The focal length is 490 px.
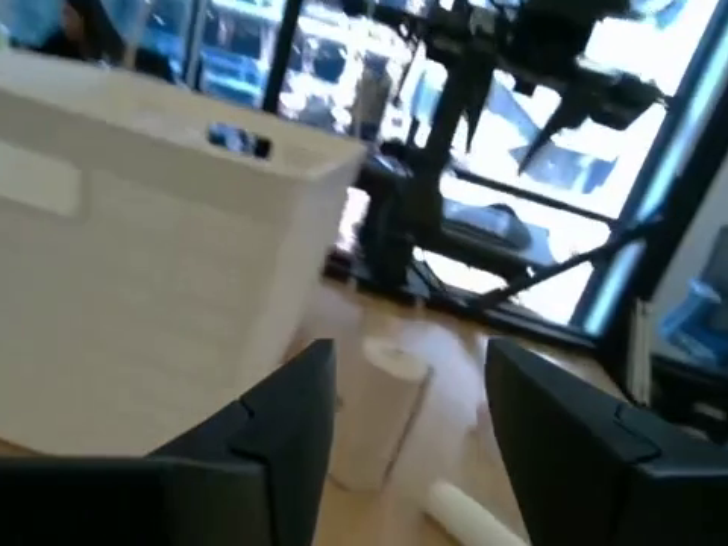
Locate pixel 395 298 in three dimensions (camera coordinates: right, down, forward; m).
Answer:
(0.048, 0.039, 0.767)

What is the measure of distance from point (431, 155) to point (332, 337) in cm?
29.9

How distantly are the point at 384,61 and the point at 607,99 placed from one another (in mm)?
956

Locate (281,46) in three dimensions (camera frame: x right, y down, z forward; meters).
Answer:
(-0.186, -0.507, 1.093)

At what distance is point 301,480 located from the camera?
2.95 inches

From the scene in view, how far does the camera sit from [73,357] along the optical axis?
0.248 metres

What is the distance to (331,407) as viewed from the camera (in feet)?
0.319

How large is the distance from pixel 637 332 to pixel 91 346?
712 millimetres

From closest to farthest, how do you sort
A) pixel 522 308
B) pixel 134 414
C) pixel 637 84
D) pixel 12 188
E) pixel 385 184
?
1. pixel 12 188
2. pixel 134 414
3. pixel 637 84
4. pixel 522 308
5. pixel 385 184

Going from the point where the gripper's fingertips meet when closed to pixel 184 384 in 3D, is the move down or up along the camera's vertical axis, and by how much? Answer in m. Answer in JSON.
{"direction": "down", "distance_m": 0.036}

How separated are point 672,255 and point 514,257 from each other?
0.334 m

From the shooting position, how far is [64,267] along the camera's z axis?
225mm

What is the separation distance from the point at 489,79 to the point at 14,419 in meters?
0.413

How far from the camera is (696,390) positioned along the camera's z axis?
763 mm

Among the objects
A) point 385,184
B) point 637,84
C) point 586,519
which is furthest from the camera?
point 385,184

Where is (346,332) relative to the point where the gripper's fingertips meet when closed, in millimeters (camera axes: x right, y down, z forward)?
(-30, 54, 494)

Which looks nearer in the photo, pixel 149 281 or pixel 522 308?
pixel 149 281

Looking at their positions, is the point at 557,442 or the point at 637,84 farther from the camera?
the point at 637,84

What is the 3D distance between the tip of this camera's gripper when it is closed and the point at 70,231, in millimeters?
180

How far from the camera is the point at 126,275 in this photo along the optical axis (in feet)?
0.728

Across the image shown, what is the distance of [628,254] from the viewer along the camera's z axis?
2.429 ft

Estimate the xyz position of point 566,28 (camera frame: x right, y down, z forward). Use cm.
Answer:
(15.3, -18.5, 37.4)

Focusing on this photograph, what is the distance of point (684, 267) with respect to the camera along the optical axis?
778 mm

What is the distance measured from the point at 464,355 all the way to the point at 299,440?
1.975 feet

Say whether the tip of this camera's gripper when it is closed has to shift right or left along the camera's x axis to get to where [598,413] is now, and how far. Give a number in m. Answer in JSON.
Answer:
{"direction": "right", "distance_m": 0.026}

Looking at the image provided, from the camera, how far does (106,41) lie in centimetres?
236.9
